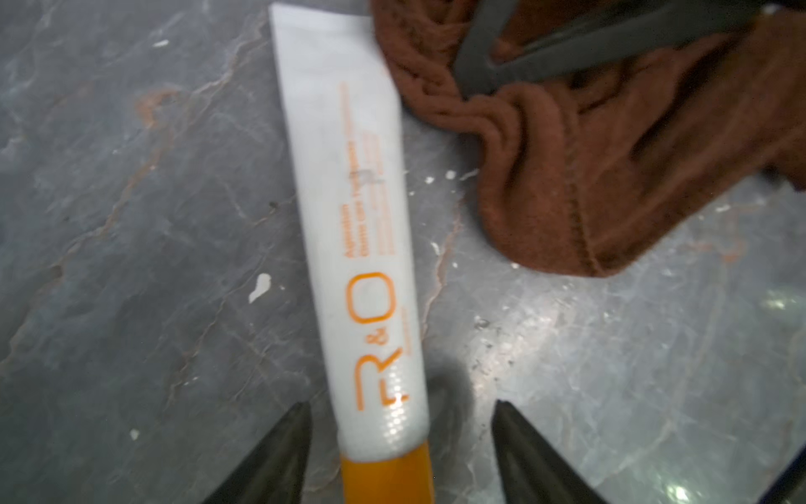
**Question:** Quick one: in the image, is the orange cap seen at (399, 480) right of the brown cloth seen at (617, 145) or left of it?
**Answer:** Left

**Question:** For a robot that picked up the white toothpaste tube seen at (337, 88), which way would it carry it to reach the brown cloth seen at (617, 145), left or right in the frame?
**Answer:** Right

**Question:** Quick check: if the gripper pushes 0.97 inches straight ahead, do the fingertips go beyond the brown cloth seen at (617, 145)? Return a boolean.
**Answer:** False

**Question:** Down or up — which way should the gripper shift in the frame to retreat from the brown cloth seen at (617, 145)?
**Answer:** Down

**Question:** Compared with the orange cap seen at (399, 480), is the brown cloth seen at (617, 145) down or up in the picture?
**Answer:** Up

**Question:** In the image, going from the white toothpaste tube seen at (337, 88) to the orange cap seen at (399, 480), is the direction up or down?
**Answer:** Down

